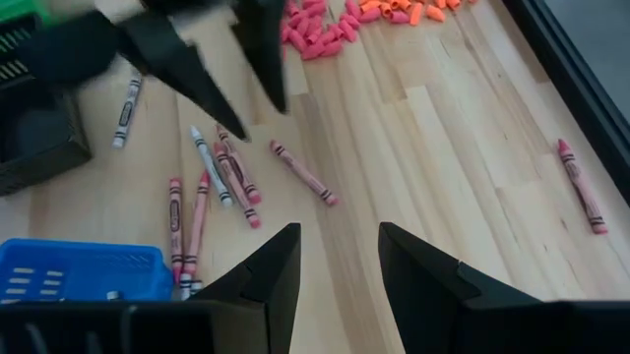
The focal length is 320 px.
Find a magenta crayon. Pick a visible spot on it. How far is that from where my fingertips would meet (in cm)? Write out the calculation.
Where the fingertips would meet: pixel (342, 234), depth ≈ 10.9 cm
Magenta crayon: pixel (296, 166), depth ≈ 29.5 cm
Forward = object depth - fingertip depth = 29.5 - 10.9 = 18.6 cm
Right of the fingertips ≈ -2.4 cm
Down from the fingertips ≈ -3.0 cm
Total distance = √(forward² + right² + down²) = √(18.6² + (-2.4)² + (-3.0)²) = 19.0 cm
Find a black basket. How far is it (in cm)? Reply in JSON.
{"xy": [37, 103], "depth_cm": 32.4}
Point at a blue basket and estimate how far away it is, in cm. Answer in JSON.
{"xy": [53, 270], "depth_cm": 24.7}
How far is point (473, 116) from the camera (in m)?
0.321
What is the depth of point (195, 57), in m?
0.176
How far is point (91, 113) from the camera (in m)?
0.322
